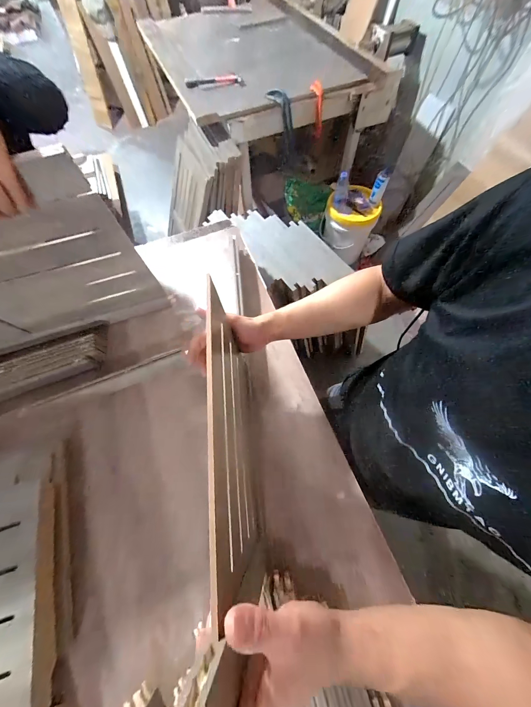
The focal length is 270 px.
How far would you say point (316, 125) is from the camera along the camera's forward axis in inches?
50.30

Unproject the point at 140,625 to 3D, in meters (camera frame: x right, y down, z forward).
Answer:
(-0.193, 0.420, 0.434)

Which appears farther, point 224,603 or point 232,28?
point 232,28

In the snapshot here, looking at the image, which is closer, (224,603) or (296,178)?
(224,603)

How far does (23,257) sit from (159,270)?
1.321 feet

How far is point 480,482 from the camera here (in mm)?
243

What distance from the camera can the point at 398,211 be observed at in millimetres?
1682

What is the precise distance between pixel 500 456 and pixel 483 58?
64.80 inches

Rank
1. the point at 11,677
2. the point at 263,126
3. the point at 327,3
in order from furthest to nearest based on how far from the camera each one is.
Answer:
the point at 327,3 > the point at 263,126 > the point at 11,677

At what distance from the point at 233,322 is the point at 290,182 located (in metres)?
1.623

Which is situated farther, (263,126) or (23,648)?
(263,126)

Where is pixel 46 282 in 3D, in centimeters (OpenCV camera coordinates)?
(-39.2, -13.0, 48.4)

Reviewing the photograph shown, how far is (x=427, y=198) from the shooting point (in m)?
1.398

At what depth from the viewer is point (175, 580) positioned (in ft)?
1.571

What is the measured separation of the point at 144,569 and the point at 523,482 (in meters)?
0.569

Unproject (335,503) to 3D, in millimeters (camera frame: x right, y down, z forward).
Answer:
(130, 277, 512)

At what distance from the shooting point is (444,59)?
1.135m

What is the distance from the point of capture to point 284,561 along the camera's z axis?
470 mm

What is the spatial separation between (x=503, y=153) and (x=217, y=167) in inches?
46.46

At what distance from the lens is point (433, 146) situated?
1.358m

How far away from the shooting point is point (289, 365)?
68.3 cm

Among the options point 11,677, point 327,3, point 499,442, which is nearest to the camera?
point 499,442

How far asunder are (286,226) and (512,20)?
42.79 inches
